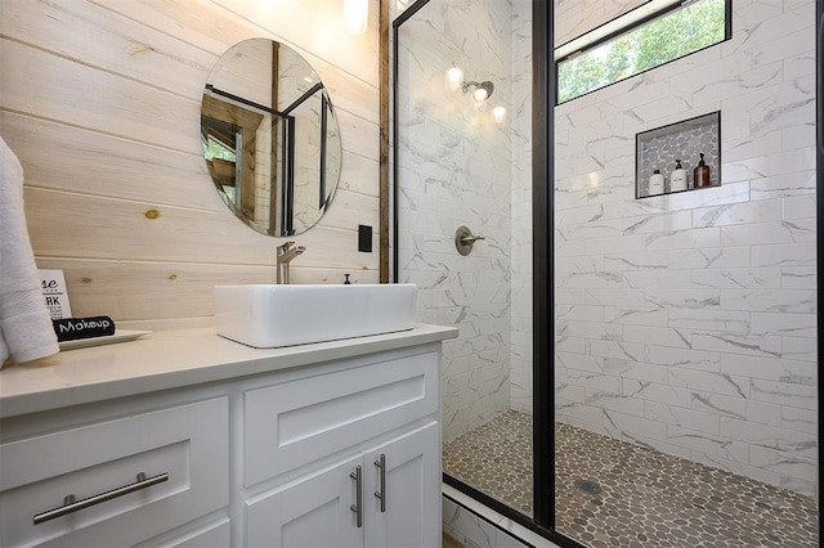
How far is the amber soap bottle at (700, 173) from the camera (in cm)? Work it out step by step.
Edges: (701, 153), (701, 187)
Actual span ≈ 17.9 cm
Apparent span = 187 − 153 = 34 px
Focal length ≈ 360 px
Distance from the camera = focal length × actual span / apparent span = 360 × 17.9 / 34 = 189.5 cm
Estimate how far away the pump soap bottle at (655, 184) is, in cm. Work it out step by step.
Edges: (656, 169), (656, 195)
Actual span ≈ 14.3 cm
Apparent span = 195 − 169 = 26 px
Distance from the camera = focal length × actual span / apparent span = 360 × 14.3 / 26 = 198.0 cm
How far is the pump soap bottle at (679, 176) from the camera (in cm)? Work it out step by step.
Edges: (678, 159), (678, 192)
Actual span ≈ 17.2 cm
Apparent span = 192 − 159 = 33 px
Distance from the camera = focal length × actual span / apparent span = 360 × 17.2 / 33 = 187.6 cm
